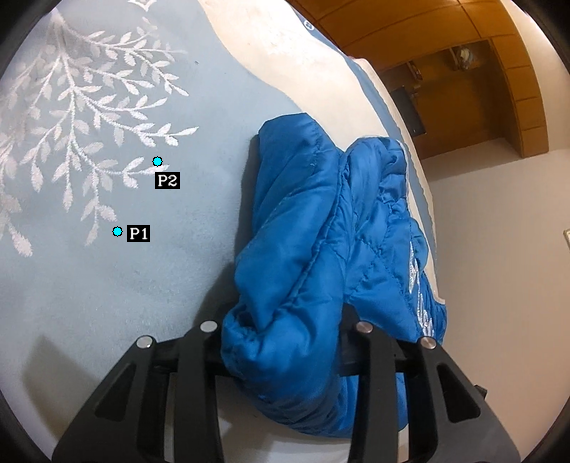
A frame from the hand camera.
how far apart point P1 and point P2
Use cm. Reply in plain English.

The real-world distance between point P1 and point P2 is approximately 5.0 cm.

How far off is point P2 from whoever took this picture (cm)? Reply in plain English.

The depth of point P2 is 11.2 cm.

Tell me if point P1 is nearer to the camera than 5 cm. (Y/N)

N

